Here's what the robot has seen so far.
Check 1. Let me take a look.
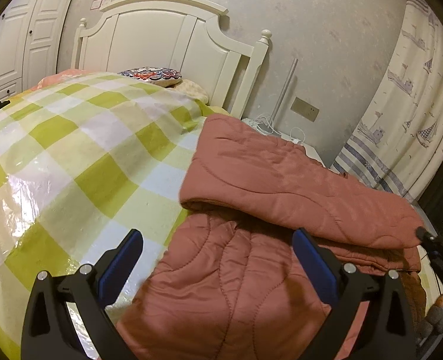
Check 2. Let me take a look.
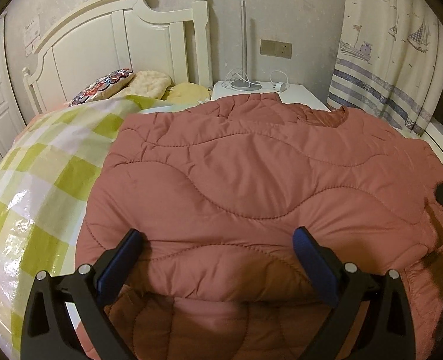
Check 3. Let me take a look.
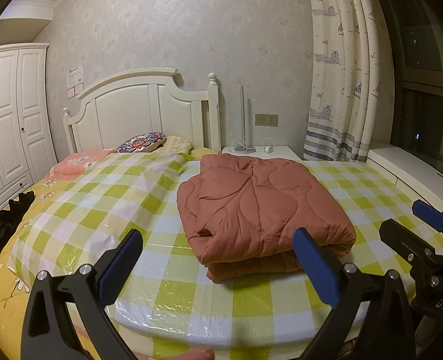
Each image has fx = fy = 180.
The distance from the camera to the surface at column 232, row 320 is 188 millimetres.
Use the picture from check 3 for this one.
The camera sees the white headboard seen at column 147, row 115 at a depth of 1253 millimetres.
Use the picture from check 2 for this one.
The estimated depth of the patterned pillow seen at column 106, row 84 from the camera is 574 millimetres.
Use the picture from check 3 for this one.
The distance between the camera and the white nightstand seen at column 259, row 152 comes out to 1221 millimetres.
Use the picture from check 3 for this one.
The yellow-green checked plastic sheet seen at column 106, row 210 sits 349 millimetres from the camera.
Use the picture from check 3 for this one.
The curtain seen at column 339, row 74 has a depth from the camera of 756 millimetres.
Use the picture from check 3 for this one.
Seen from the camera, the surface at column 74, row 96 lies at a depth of 1203 millimetres.
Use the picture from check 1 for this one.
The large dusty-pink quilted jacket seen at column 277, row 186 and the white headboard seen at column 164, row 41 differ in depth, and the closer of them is the large dusty-pink quilted jacket.
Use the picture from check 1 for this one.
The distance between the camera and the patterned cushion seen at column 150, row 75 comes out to 679 millimetres.
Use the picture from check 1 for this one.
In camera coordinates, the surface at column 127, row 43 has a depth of 848 millimetres.
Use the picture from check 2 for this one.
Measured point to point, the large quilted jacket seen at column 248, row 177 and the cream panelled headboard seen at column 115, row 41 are 1090 millimetres apart.
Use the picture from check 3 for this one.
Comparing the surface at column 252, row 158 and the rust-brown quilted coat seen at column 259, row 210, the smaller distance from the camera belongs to the rust-brown quilted coat seen at column 259, row 210.
